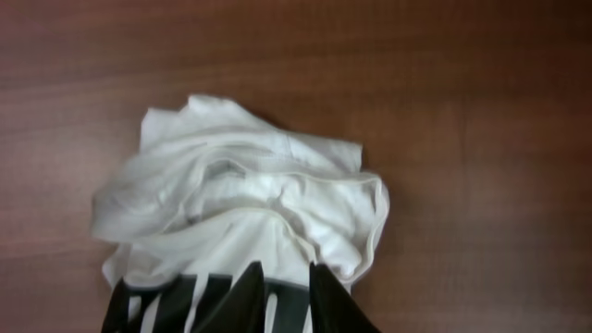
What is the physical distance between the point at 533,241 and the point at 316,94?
0.706 ft

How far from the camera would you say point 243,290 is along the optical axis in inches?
2.83

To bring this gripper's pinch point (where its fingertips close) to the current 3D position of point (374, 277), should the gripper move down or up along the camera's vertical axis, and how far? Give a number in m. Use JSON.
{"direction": "down", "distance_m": 0.056}

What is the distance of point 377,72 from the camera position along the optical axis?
26.2 centimetres

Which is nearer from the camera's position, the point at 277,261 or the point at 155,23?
the point at 277,261

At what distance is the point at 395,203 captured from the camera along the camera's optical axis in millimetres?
250

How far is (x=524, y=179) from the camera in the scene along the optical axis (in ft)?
0.81

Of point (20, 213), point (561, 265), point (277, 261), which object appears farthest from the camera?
point (20, 213)

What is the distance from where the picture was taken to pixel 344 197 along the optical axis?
213 millimetres

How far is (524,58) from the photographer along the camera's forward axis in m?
0.26

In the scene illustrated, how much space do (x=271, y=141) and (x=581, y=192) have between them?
25.6 centimetres

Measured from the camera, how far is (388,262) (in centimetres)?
24.5

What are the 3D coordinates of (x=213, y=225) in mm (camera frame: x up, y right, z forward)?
(-39, -53, 199)

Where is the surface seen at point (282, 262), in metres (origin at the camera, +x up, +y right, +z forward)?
(-0.065, -0.007, 0.202)

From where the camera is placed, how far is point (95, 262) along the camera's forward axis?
256 millimetres

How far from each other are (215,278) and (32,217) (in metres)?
0.19

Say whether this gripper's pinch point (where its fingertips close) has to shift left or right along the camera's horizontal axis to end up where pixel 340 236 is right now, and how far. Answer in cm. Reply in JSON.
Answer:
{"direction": "right", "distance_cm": 3.3}

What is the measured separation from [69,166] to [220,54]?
16.8cm

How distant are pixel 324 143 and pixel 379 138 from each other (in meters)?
0.05

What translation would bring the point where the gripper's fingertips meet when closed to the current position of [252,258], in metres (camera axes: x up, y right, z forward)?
(-0.029, -0.027, 0.110)

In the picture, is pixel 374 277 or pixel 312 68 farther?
pixel 312 68

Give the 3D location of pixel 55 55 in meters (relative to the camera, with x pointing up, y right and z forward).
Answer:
(0.103, -0.221, 0.277)

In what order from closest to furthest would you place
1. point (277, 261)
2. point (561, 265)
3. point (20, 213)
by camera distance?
point (277, 261), point (561, 265), point (20, 213)

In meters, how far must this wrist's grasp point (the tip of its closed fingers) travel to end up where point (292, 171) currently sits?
0.12

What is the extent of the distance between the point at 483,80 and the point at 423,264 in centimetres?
16.5

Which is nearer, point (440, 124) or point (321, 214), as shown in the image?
point (321, 214)

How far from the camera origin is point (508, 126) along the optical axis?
0.25 meters
